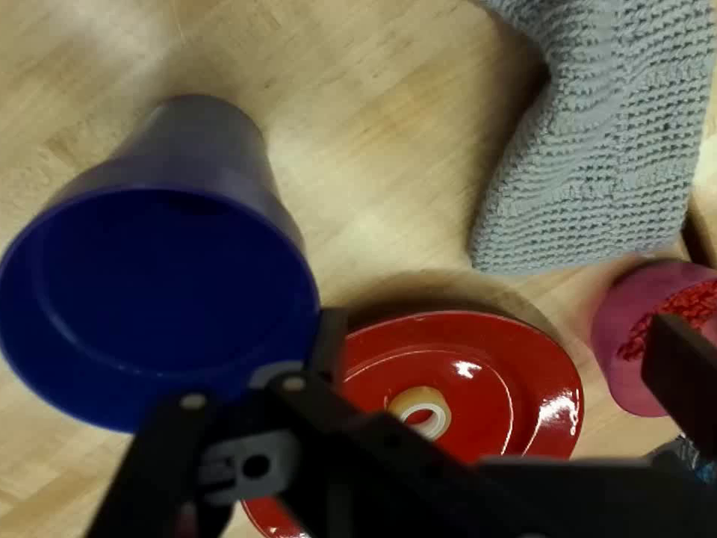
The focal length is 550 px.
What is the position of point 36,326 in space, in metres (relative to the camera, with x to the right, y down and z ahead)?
(-0.099, 0.018, 0.177)

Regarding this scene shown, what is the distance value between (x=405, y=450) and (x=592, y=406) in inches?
16.15

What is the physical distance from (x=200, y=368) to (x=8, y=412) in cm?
21.7

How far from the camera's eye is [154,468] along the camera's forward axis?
0.090m

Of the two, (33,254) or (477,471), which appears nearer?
(477,471)

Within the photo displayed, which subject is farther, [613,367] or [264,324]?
[613,367]

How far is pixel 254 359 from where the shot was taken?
0.208 m

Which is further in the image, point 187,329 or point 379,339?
point 379,339

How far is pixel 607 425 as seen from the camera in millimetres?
459

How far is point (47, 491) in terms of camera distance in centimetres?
38.9

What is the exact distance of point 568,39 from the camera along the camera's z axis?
24.4cm

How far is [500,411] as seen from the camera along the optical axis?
0.420m

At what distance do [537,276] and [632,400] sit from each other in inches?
4.64

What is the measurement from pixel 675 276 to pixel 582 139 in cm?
13.8

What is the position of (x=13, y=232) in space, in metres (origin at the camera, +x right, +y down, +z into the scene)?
(-0.177, -0.019, 0.296)

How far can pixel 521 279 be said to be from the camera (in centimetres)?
36.3

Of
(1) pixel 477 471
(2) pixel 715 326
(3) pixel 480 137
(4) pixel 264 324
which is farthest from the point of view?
(2) pixel 715 326

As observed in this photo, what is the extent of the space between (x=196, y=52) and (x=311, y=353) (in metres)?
0.195

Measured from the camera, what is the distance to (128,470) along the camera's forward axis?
3.55 inches

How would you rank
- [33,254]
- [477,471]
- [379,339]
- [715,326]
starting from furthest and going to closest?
1. [715,326]
2. [379,339]
3. [33,254]
4. [477,471]

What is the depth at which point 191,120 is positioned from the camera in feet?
0.733

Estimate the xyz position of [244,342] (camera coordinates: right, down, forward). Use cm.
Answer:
(-4.3, 2.8, 21.3)

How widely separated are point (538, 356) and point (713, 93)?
0.198 meters
